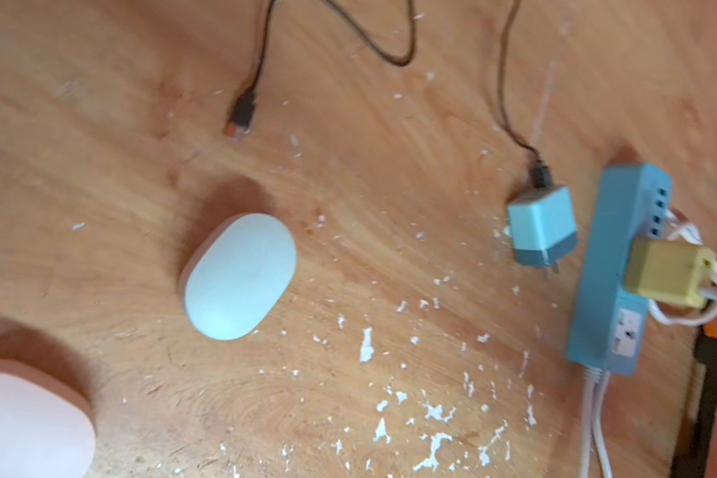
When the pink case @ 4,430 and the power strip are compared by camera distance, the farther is the power strip.
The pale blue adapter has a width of 45 millimetres.
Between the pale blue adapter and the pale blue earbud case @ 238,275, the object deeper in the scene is the pale blue adapter.
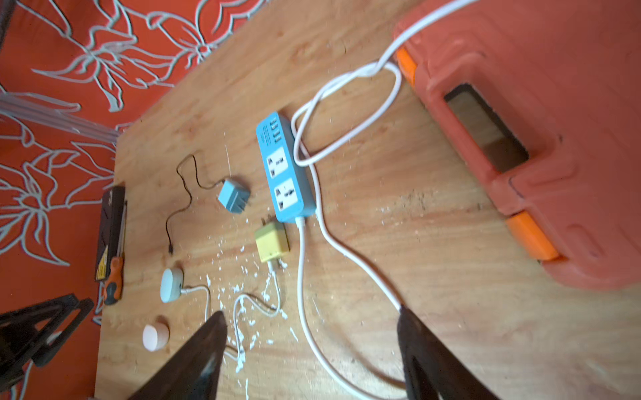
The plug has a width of 50 millimetres.
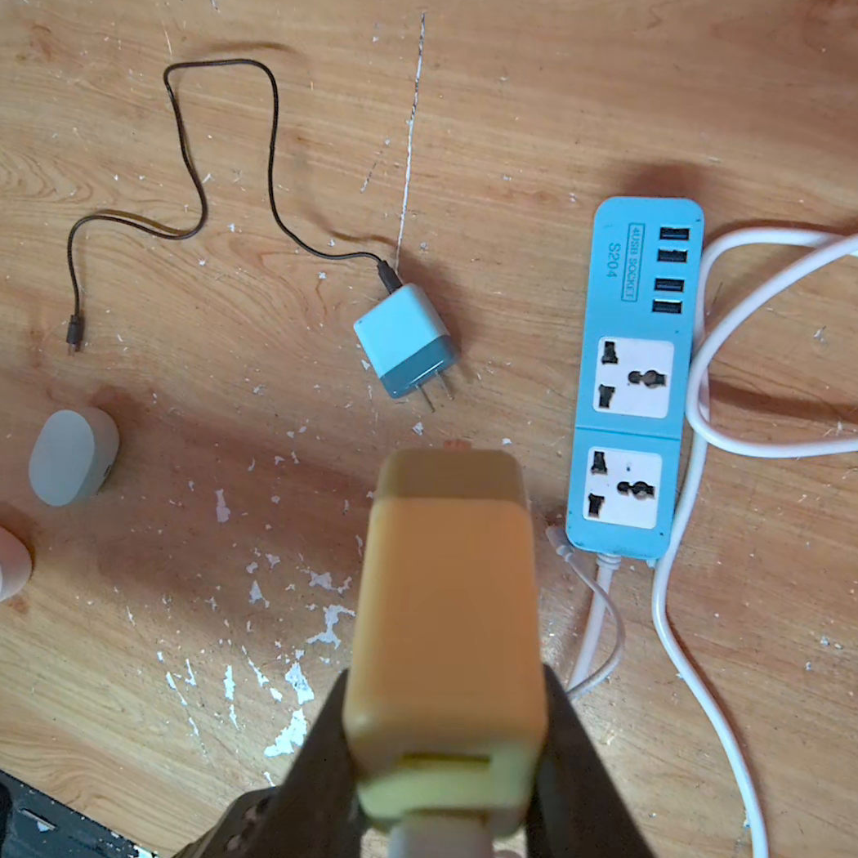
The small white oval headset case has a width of 47 millimetres.
